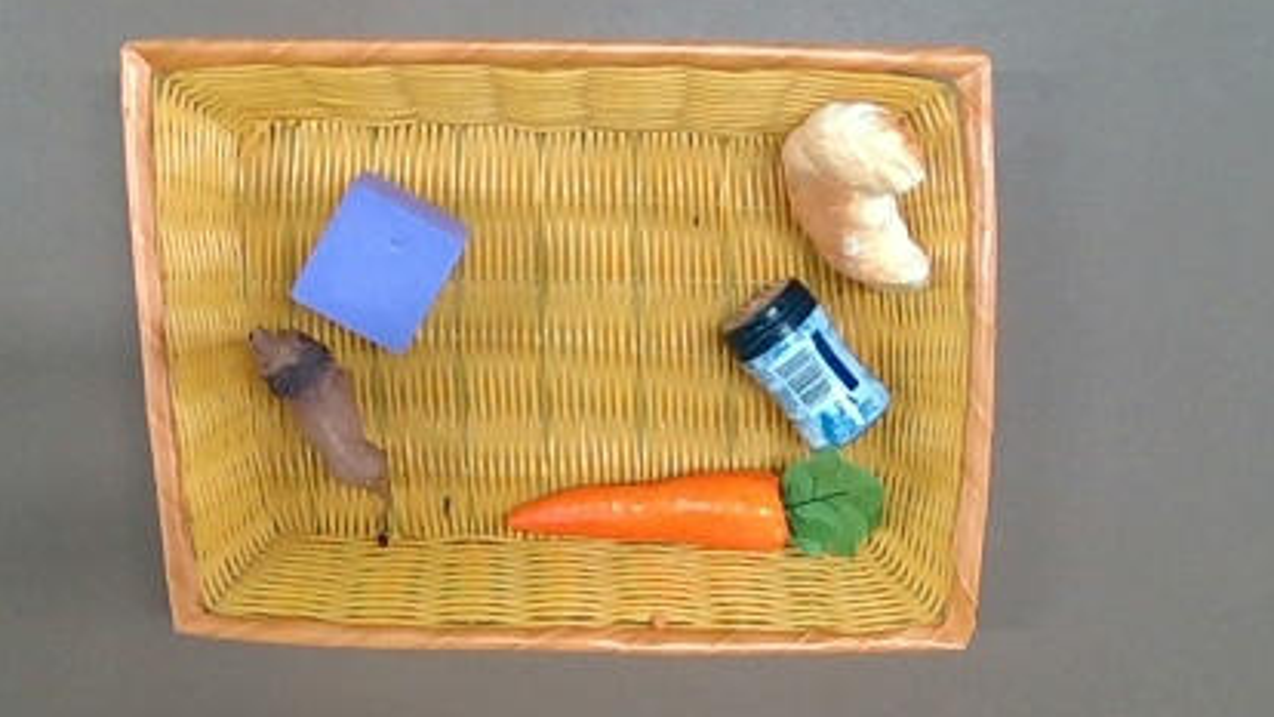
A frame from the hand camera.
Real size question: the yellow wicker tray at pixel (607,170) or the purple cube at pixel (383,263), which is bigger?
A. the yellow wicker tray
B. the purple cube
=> A
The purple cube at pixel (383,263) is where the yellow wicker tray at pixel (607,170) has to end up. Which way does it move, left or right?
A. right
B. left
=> B
